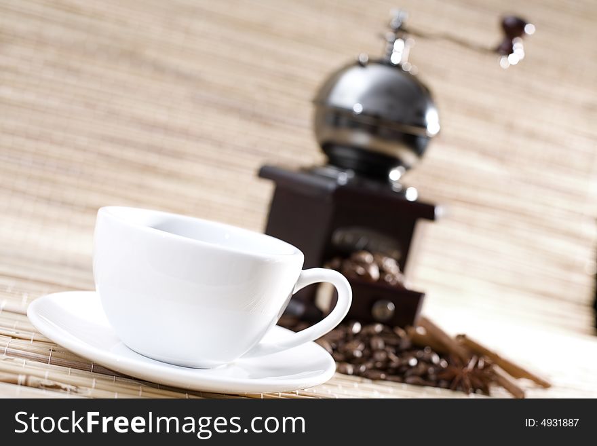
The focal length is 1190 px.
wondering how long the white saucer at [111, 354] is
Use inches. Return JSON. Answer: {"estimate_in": 5.7}
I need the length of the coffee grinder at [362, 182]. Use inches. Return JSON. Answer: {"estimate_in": 8.1}
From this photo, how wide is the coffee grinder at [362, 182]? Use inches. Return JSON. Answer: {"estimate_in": 4.7}
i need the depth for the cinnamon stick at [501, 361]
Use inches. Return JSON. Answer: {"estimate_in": 28.3}
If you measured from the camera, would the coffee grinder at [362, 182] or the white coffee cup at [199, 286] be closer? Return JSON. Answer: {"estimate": "white coffee cup"}
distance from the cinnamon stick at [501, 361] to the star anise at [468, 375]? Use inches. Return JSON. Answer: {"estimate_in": 1.4}
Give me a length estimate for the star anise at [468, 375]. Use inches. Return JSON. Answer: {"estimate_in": 1.2}
